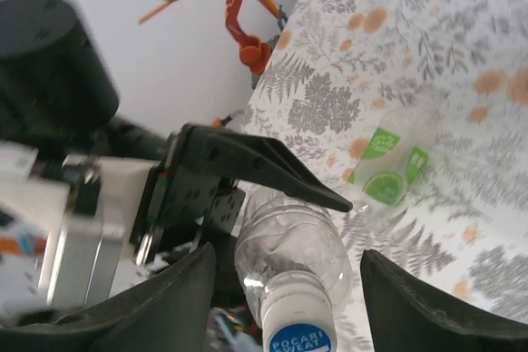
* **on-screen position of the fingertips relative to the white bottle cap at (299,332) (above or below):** above
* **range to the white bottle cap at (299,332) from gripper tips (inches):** 1.2
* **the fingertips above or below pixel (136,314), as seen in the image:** above
